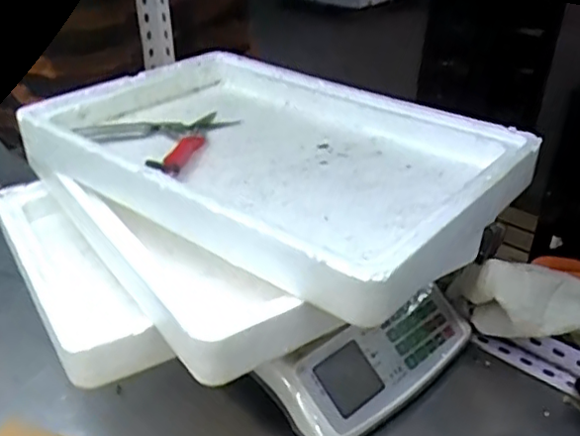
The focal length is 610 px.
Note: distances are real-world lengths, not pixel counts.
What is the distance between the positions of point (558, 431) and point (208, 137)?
451 millimetres

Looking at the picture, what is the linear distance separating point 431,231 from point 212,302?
200 millimetres

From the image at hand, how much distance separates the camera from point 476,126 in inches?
23.85

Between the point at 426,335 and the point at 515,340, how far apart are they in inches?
4.11

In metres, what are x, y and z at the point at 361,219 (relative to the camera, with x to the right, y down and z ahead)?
(0.059, 0.001, 0.507)

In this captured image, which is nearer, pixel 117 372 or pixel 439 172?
pixel 117 372

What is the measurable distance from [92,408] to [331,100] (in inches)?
16.68

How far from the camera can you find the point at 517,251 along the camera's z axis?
77.92 inches

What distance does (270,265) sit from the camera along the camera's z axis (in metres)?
0.447

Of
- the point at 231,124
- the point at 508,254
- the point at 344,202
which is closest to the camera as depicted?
the point at 344,202

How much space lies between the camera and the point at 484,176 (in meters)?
0.508

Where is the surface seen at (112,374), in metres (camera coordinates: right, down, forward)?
(-0.140, 0.123, 0.482)

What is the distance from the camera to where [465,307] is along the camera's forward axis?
26.20 inches

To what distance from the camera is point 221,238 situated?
1.550 ft

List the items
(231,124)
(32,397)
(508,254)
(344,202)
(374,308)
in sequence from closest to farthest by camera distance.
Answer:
(374,308) < (344,202) < (32,397) < (231,124) < (508,254)

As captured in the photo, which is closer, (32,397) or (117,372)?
(117,372)

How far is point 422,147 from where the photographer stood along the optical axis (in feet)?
2.069

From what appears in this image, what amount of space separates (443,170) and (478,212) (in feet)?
0.372

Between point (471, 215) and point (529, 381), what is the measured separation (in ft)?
0.867

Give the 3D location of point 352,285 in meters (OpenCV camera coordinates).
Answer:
(0.041, 0.044, 0.398)

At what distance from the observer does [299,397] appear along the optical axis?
550 millimetres

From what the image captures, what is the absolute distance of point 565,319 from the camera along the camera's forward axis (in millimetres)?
594
